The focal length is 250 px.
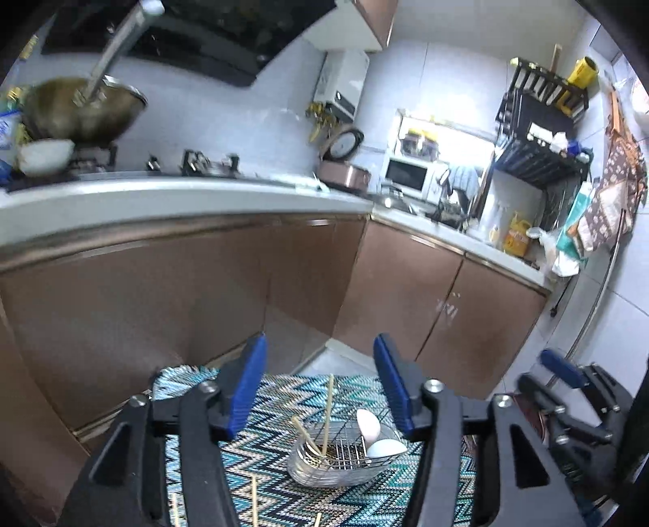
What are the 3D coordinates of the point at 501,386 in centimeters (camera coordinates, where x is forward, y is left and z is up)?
(84.7, -84.2, -53.2)

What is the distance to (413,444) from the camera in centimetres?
36.3

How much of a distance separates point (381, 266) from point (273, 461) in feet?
3.011

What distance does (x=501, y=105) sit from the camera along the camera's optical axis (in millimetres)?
797

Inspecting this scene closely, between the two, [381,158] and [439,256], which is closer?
[439,256]

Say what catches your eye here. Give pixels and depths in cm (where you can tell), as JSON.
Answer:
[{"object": "gas hob", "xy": [207, 164], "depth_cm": 62.3}, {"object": "black range hood", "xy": [227, 37]}, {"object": "L-shaped white countertop", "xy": [203, 195], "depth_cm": 33.9}, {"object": "white microwave", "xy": [407, 175], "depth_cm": 141.3}, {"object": "steel wok", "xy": [85, 109]}]

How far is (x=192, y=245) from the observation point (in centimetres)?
36.5

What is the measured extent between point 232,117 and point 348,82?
79.4 cm

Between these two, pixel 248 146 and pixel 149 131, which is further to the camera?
pixel 248 146

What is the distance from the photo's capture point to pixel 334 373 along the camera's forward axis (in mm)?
1173

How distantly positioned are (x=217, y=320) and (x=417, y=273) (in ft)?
2.709

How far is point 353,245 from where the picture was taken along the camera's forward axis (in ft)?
3.414

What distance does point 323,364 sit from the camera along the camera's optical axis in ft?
3.982

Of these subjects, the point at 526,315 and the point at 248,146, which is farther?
the point at 248,146

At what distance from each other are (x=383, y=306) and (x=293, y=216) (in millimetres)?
705

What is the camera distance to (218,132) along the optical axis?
0.847m

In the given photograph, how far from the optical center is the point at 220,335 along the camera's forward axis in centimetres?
51.4

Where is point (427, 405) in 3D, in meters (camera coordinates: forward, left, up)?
(0.077, -0.039, -0.049)
